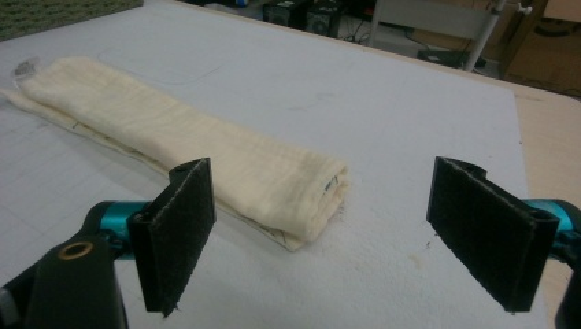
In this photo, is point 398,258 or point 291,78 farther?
point 291,78

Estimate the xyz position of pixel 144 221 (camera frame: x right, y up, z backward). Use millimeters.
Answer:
(-32, -12, -64)

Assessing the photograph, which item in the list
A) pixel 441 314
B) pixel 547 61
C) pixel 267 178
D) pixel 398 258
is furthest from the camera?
pixel 547 61

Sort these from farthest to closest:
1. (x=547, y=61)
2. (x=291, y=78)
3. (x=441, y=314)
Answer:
(x=547, y=61) > (x=291, y=78) > (x=441, y=314)

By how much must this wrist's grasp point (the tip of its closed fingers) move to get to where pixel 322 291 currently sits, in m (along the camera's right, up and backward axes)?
(0.009, -0.064, -0.052)

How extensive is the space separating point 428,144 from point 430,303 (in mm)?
152

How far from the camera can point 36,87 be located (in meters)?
0.264

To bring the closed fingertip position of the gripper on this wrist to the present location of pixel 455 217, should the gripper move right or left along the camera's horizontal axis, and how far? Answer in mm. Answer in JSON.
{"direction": "right", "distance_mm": 41}

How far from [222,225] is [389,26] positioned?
297.4 cm

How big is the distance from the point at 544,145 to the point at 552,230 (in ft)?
0.983

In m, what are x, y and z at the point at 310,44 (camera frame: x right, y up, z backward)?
(0.030, 0.174, -0.432)

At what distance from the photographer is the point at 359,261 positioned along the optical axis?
0.179m

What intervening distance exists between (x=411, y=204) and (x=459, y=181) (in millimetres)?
137

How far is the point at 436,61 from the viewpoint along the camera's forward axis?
2.045 m

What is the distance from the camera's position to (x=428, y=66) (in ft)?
1.345

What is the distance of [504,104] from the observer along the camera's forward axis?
0.341m

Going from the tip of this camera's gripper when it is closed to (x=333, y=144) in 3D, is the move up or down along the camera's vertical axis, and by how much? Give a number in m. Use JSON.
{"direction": "up", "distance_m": 0.023}

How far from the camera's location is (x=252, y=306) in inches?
6.11

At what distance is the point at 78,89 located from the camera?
0.892 feet

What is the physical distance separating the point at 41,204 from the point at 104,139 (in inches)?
2.61

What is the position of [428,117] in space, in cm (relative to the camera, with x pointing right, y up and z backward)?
(14.3, 4.8, -30.7)

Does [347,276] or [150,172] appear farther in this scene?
[150,172]

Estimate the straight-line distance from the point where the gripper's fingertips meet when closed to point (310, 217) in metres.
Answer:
0.060

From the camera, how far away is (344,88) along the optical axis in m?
0.341

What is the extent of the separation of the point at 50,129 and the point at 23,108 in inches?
1.68

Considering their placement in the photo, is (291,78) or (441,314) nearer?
(441,314)

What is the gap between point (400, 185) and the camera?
0.755 feet
